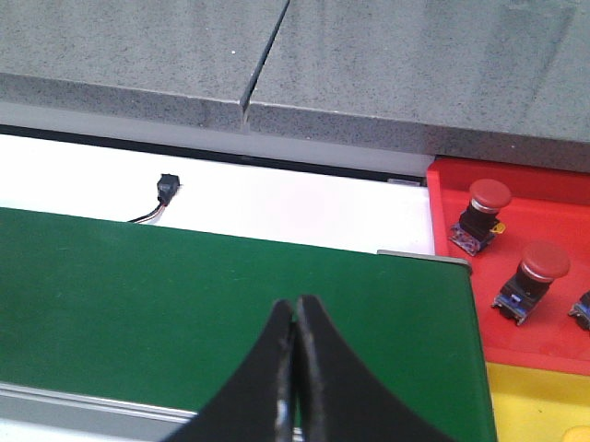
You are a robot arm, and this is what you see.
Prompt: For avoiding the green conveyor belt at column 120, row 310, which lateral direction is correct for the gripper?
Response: right

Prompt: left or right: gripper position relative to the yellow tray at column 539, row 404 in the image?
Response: left

